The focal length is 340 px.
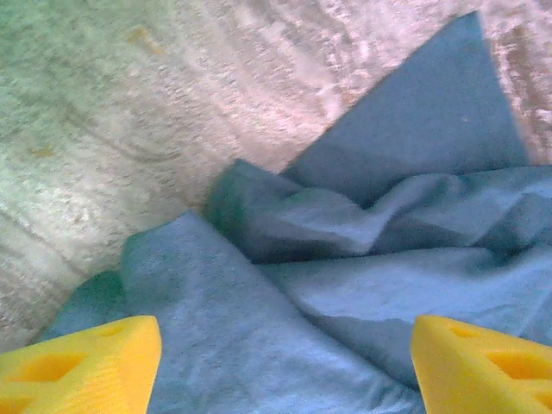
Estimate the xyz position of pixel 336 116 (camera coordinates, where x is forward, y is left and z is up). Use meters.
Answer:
(0.176, -0.029, 0.048)

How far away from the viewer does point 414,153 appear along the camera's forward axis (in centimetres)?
19.4

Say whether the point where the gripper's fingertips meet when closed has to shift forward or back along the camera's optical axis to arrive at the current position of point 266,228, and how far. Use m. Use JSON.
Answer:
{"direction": "forward", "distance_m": 0.069}

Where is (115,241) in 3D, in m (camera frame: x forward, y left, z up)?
(0.154, 0.075, -0.016)

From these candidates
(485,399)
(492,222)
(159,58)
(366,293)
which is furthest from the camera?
(492,222)

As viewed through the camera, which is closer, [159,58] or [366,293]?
[159,58]

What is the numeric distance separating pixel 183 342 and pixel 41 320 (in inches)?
2.63

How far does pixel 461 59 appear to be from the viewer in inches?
7.58

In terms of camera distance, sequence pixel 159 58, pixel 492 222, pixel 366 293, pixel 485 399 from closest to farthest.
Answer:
pixel 485 399 → pixel 159 58 → pixel 366 293 → pixel 492 222

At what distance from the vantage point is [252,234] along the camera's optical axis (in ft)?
0.534

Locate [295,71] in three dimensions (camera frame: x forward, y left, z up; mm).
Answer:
(165, -7, 67)

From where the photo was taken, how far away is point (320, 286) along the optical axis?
0.162 meters

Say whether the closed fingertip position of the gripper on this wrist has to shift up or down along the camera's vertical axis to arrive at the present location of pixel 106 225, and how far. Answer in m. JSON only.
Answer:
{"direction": "up", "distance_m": 0.027}

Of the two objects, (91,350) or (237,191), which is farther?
(237,191)

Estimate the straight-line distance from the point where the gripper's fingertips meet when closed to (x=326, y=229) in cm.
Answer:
7.5

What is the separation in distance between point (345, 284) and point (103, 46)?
15.0 cm

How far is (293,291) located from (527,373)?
10.0 cm

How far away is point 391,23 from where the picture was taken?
17.5 centimetres

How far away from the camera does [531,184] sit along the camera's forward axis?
0.201 metres

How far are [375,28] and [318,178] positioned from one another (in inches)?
3.27

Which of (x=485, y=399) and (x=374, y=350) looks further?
(x=374, y=350)

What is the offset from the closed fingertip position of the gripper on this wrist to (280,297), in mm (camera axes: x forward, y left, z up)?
(63, 1, -6)

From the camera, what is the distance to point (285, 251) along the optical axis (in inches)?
6.55

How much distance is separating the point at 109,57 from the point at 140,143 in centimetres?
3.7

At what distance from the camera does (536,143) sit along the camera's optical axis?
224 millimetres

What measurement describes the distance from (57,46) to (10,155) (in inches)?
1.88

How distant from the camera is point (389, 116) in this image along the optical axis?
18.5cm
